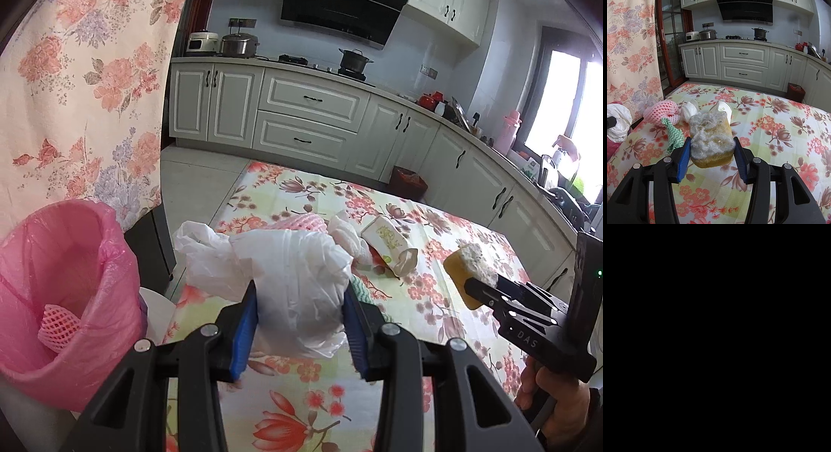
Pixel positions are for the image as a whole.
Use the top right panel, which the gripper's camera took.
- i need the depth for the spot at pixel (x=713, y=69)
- approx. 5.6 feet
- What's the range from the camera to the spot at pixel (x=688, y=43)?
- approx. 4.9 feet
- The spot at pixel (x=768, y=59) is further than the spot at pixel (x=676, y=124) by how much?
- approx. 3.2 feet
